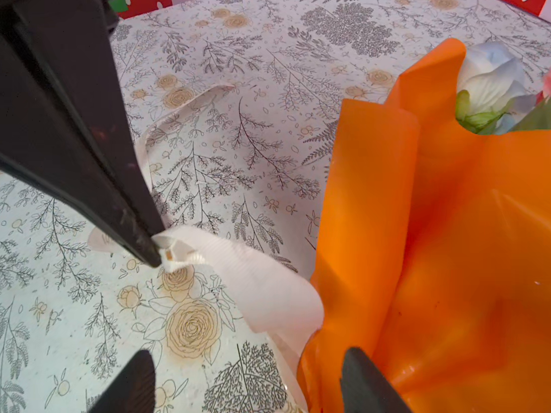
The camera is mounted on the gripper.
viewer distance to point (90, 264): 27.7 cm
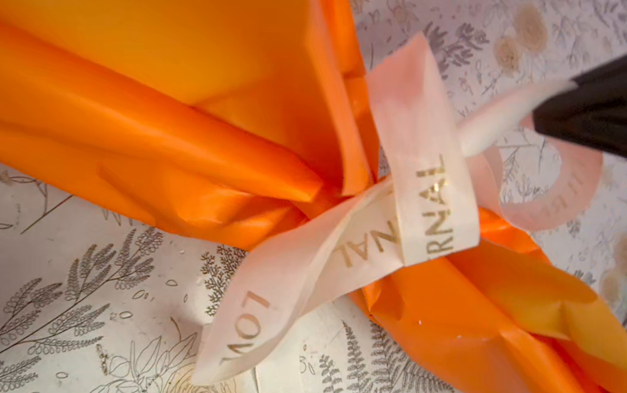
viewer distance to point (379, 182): 15.2 cm
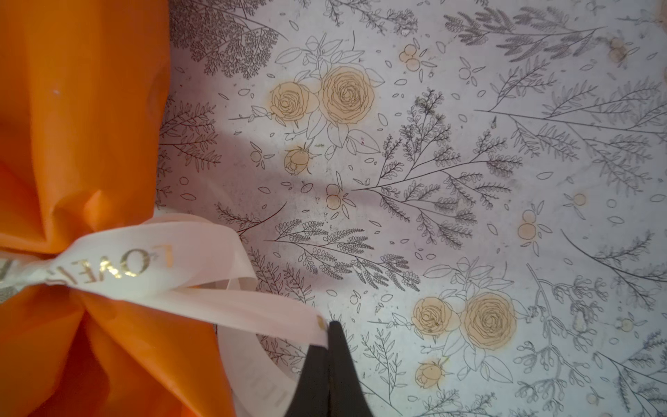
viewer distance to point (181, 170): 17.0 cm
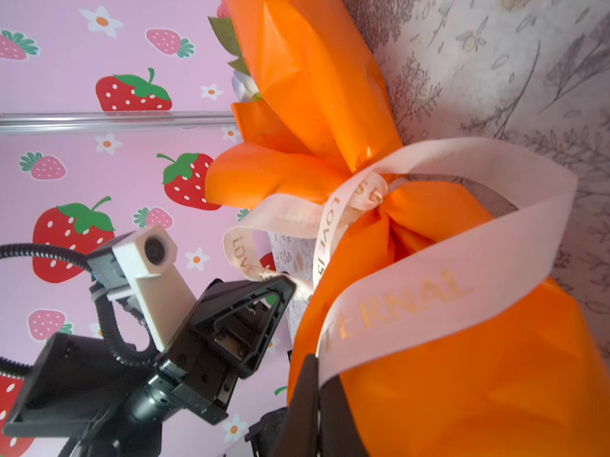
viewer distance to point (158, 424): 25.8 cm
